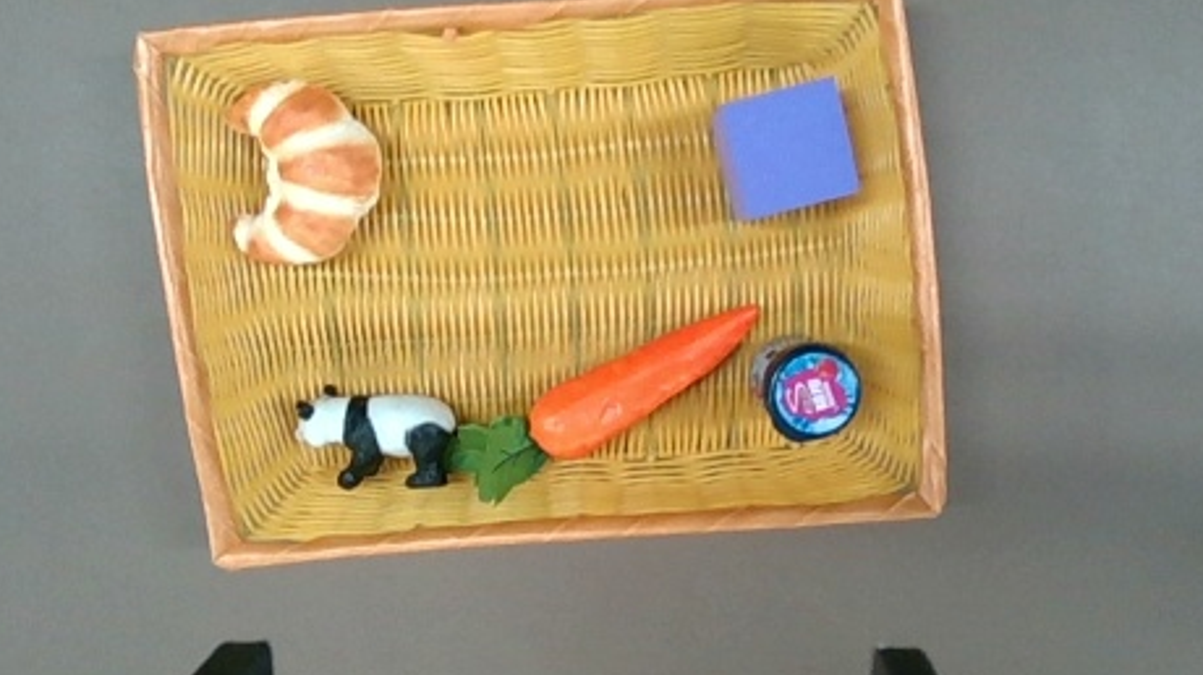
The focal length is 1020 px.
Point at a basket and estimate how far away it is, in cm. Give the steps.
Position in the image: (550, 228)
Edges: (168, 303), (929, 242)
Size in the image = √((929 − 168)² + (303 − 242)²) = 763 px
True size ≈ 39.7 cm
Depth = focal length × true size ÷ size in the image = 1020 × 39.7 ÷ 763 = 53.1 cm
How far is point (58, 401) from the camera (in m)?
0.597
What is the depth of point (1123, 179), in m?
0.585
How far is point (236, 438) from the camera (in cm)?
55.9
